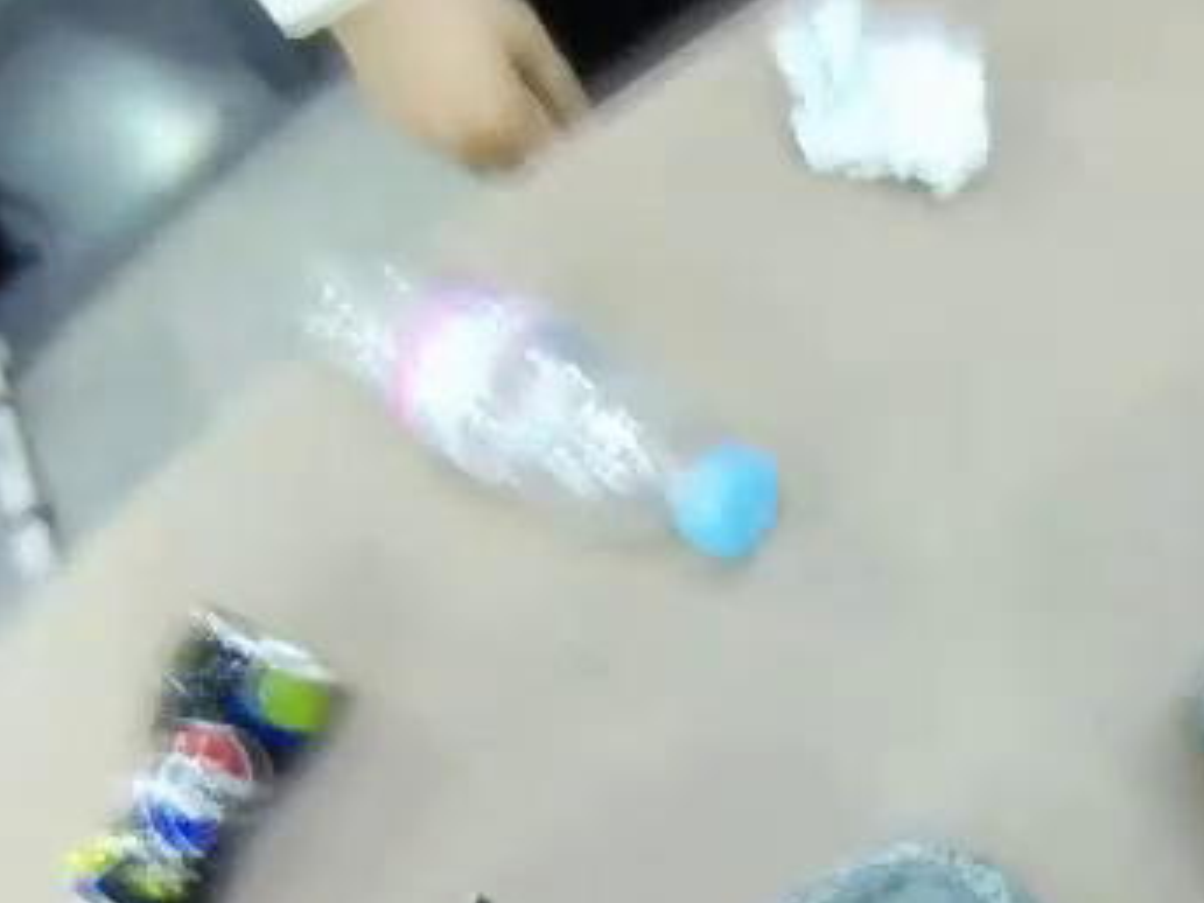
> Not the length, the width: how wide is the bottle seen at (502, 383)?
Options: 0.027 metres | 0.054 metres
0.054 metres
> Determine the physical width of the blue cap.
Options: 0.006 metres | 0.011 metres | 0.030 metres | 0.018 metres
0.030 metres
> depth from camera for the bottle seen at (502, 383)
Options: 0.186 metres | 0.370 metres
0.370 metres
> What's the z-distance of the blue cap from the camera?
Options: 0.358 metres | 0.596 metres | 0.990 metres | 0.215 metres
0.358 metres
